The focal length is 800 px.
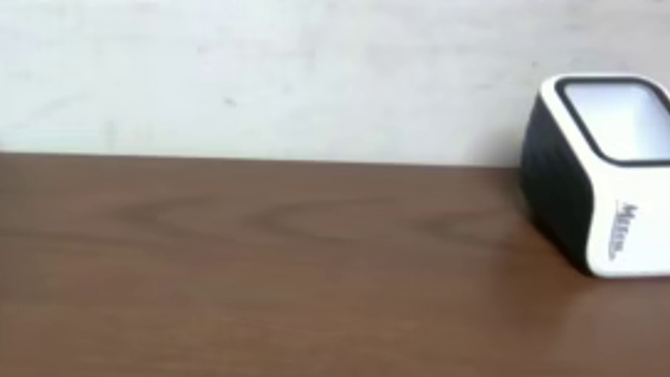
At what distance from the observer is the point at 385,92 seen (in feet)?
2.016

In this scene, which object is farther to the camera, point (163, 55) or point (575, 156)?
point (163, 55)

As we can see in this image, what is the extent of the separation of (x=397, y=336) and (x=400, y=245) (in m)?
0.102

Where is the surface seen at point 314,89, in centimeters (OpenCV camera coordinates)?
(-1.8, -7.1, 60.4)

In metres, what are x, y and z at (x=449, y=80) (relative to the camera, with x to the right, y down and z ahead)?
(0.078, -0.076, 0.619)

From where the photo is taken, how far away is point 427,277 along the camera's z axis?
0.490m

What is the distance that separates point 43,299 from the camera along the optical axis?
16.45 inches

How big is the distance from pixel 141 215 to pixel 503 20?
0.286 meters

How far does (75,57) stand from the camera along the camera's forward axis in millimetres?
565

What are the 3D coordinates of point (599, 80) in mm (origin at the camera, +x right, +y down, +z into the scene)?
(162, -66, 564)

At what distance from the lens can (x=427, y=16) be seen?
23.47 inches

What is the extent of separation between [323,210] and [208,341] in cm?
17.2

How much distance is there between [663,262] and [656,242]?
0.052 ft

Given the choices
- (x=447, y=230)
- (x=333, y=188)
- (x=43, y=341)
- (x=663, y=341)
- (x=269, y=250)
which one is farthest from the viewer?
(x=333, y=188)

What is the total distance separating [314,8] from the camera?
0.580 m

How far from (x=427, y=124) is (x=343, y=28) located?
9.8 centimetres

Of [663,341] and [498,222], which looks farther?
[498,222]

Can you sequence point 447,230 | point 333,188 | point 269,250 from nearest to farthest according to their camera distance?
point 269,250, point 447,230, point 333,188

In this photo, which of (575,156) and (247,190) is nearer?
(575,156)

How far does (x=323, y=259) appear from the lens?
0.494 m

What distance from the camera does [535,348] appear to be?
43.6 centimetres

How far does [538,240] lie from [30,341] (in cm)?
32.9

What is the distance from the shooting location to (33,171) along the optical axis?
565 mm
